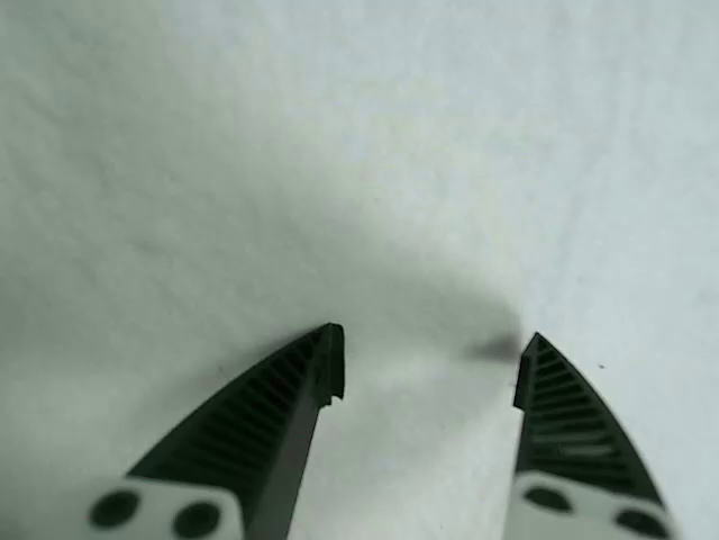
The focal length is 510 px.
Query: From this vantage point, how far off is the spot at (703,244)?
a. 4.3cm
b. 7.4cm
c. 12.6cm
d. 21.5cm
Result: c. 12.6cm
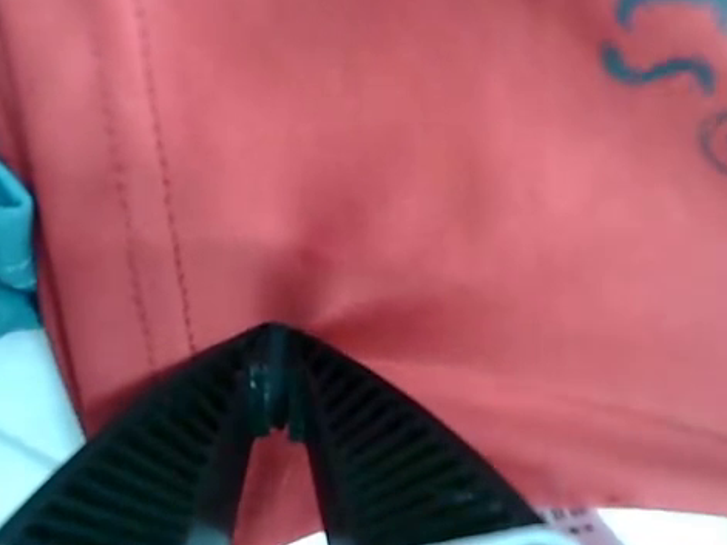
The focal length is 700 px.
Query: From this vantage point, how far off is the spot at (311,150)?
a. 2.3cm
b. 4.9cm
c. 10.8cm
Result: c. 10.8cm
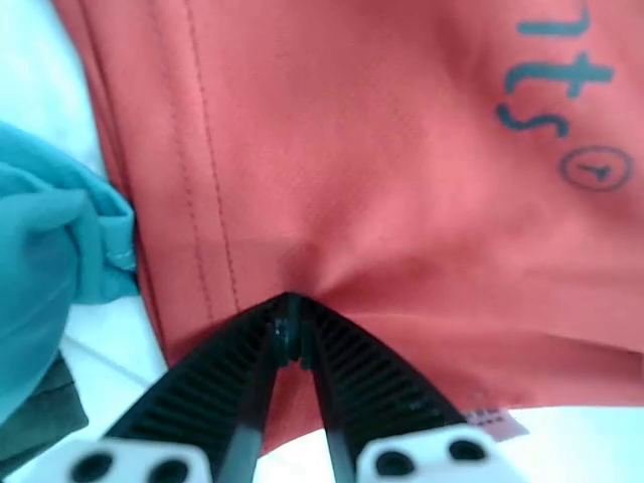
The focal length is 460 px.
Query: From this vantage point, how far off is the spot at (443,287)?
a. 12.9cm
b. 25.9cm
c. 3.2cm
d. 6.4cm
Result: a. 12.9cm
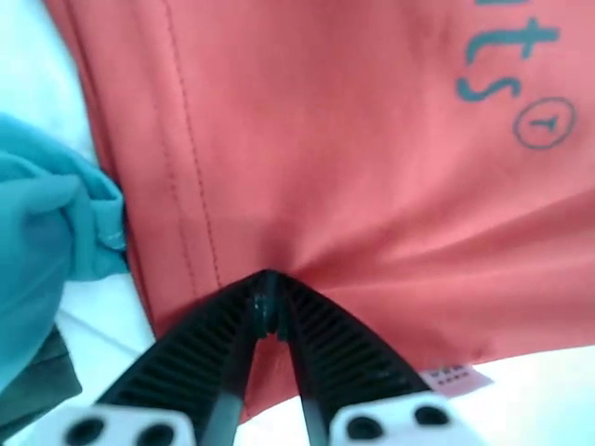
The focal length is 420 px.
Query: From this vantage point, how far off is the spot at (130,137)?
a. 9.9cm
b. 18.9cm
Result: a. 9.9cm
